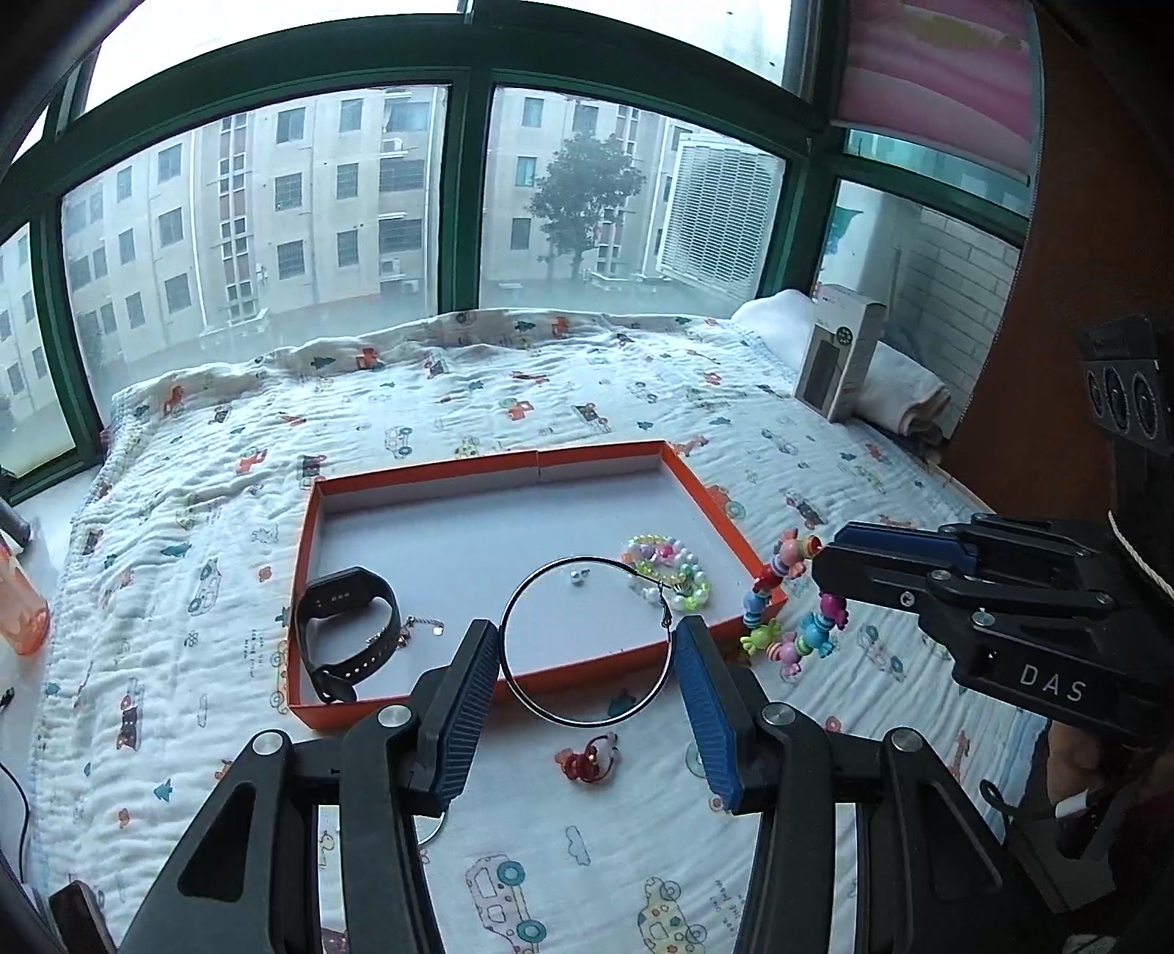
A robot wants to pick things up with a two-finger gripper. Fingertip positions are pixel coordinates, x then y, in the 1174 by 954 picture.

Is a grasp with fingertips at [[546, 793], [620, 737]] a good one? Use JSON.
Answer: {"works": true}

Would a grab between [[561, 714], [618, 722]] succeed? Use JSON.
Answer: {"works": false, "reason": "misses"}

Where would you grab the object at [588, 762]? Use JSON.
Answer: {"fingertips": [[542, 778], [622, 750]]}

